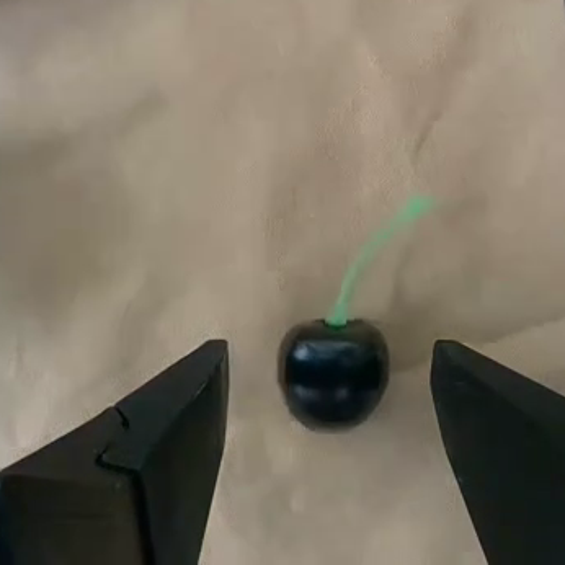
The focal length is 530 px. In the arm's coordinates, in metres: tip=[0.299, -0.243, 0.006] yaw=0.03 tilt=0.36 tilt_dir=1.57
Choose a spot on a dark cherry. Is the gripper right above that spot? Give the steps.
Dark cherry: at (330, 355)
Where the gripper would land: (341, 367)
Offset right in the picture ≈ -0.002 m
Offset up in the picture ≈ 0.002 m
Picture right, in the arm's axes = (cos(yaw), sin(yaw)) = (cos(0.03), sin(0.03)) = (1.000, 0.030)
Picture up, in the arm's axes = (-sin(yaw), cos(yaw)) = (-0.030, 1.000)
Move = offset right × picture right + offset up × picture up = -0.002 × (1.000, 0.030) + 0.002 × (-0.030, 1.000) = (-0.002, 0.002) m
New position = tip + move = (0.299, -0.243) + (-0.002, 0.002) = (0.297, -0.241) m
Distance to move = √((-0.002)² + 0.002²) = 0.003 m
Lined up (within 0.02 m)? 0.003 < 0.02, so yes
